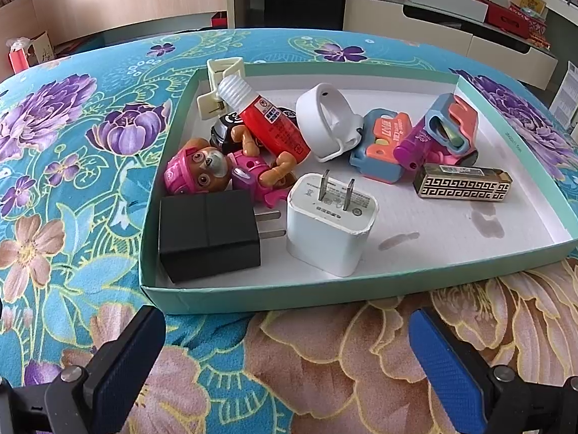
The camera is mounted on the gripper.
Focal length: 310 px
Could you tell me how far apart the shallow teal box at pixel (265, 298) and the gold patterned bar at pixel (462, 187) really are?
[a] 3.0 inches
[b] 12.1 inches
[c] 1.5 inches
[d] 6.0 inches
[d]
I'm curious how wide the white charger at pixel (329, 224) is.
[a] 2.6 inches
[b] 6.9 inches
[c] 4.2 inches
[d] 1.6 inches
[d]
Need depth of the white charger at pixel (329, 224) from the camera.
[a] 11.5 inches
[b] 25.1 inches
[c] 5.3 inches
[c]
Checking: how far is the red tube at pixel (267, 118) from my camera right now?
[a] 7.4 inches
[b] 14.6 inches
[a]
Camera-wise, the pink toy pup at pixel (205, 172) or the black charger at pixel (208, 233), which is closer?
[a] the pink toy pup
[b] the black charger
[b]
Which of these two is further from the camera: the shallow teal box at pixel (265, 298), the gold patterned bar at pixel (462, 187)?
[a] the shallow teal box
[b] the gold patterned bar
[b]
